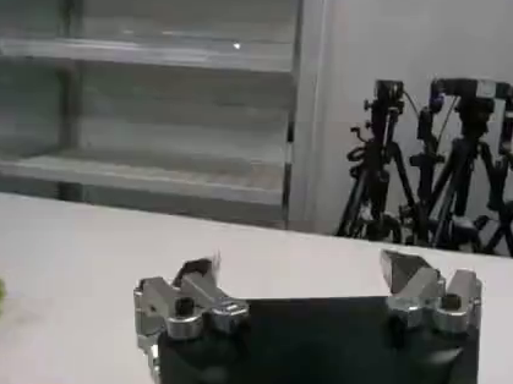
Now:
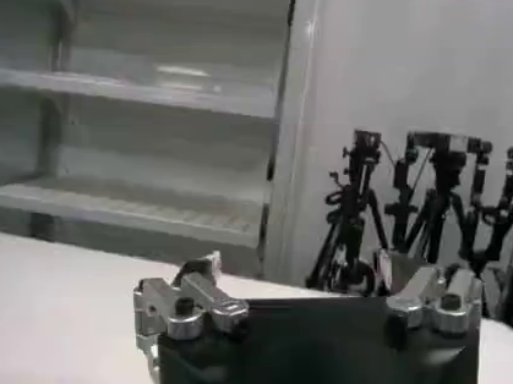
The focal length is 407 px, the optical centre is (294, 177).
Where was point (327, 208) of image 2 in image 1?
[350, 164]
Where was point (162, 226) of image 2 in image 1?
[185, 189]
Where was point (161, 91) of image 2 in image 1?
[174, 52]
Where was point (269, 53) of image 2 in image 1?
[283, 7]
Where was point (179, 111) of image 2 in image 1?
[194, 74]
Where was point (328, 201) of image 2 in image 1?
[350, 158]
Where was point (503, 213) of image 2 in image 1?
out of view
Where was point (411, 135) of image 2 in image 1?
[436, 82]
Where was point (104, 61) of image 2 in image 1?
[116, 28]
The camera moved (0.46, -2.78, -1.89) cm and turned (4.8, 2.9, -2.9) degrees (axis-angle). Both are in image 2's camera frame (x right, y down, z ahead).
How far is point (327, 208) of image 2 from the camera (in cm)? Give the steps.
Match in image 1: (350, 164)
Lens distortion: small
With the camera's turn undone = (350, 164) rotated by (-4.8, -2.9, 2.9) degrees = (329, 200)
Shift in y = 200 - 208 = -8 px, too small to triangulate
Estimated depth ≈ 161.7 cm
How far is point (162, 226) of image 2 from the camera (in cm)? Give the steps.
Match in image 1: (185, 189)
Lens distortion: small
With the camera's turn undone = (185, 189) rotated by (-4.8, -2.9, 2.9) degrees = (161, 218)
Shift in y = 218 - 226 = -8 px, too small to triangulate
Estimated depth ≈ 113.9 cm
